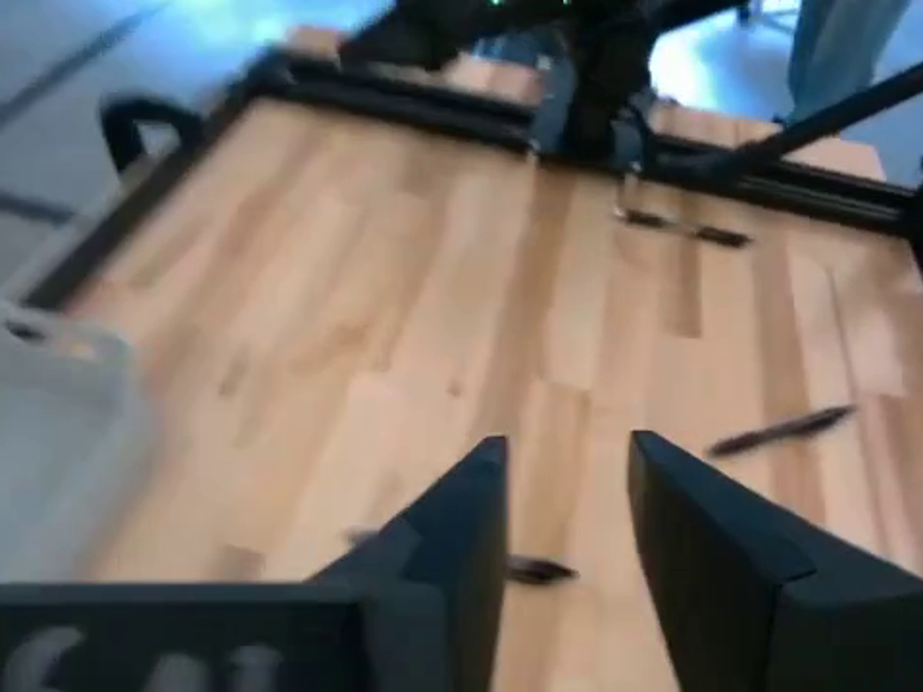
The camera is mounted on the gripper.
Side offset from my fingertips to the black pen at (820,421)? Give it in mm. A rough figure will do. Use signs: + is left.
=> -235
What advance is still needed to bring the fingertips level with the black pen at (820,421)? Give it in mm. A rough figure will do.
=> 346
